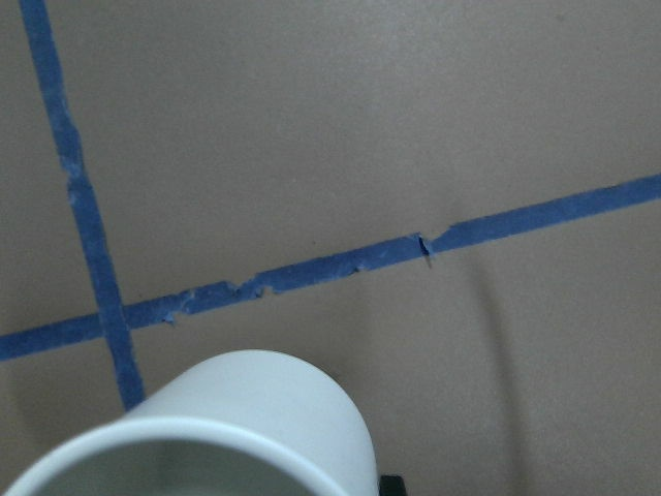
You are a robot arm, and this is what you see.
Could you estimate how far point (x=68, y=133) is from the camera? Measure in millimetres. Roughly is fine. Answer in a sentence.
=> From the look of it, point (x=68, y=133) is 190 mm from the camera.
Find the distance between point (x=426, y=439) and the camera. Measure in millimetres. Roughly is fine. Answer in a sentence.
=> Along the camera's viewing axis, point (x=426, y=439) is 191 mm out.
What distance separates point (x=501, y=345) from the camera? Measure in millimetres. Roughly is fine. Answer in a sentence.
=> Point (x=501, y=345) is at a depth of 191 mm.
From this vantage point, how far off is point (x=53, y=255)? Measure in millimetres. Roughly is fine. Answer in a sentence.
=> From the look of it, point (x=53, y=255) is 190 mm from the camera.
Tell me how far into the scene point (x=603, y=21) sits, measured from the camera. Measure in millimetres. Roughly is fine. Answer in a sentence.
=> Point (x=603, y=21) has a depth from the camera of 190 mm.
